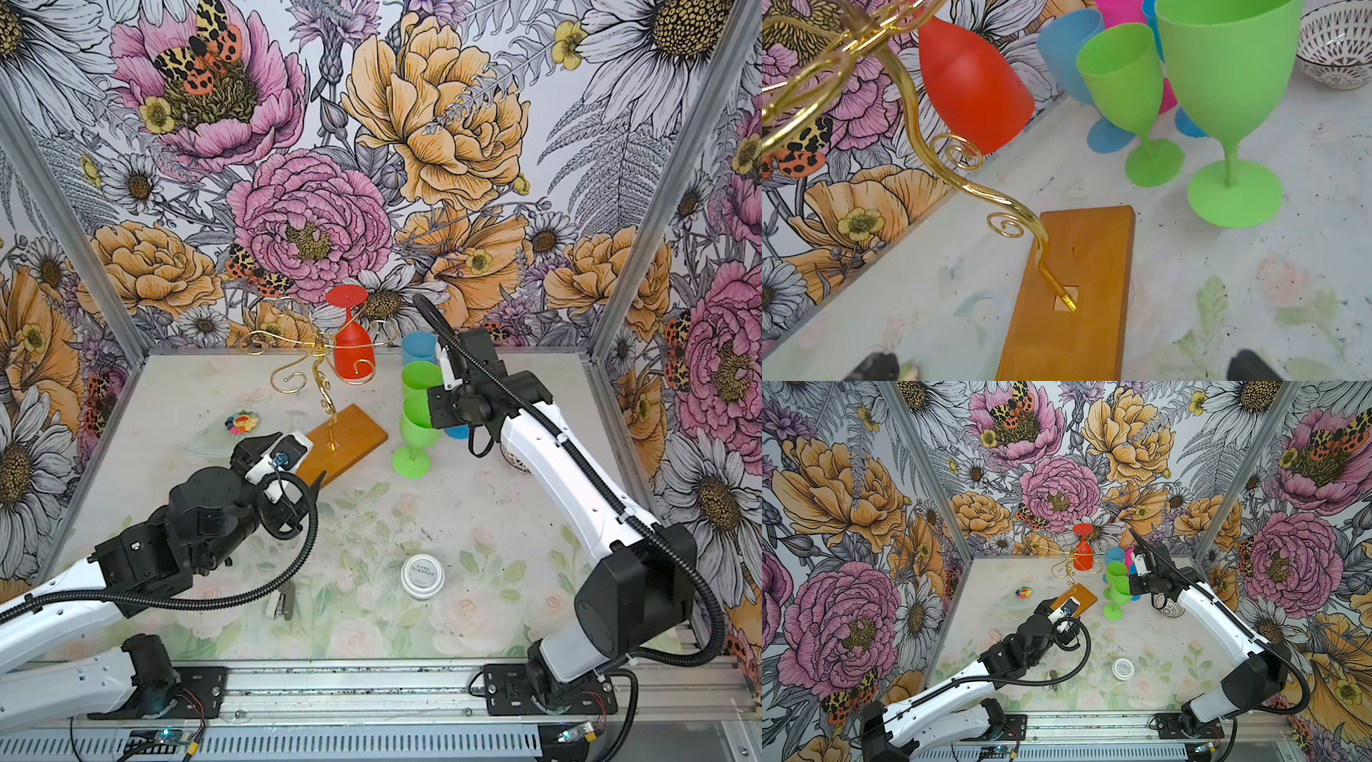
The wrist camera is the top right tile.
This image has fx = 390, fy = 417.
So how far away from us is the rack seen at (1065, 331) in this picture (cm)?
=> Around 39.2 centimeters.
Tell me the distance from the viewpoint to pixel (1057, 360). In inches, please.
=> Around 14.9 inches.
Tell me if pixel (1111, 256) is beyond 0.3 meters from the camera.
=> Yes.
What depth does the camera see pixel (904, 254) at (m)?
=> Around 0.592 meters.
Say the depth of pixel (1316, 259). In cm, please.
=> Around 35.7 centimeters.
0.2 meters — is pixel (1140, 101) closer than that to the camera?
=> No.
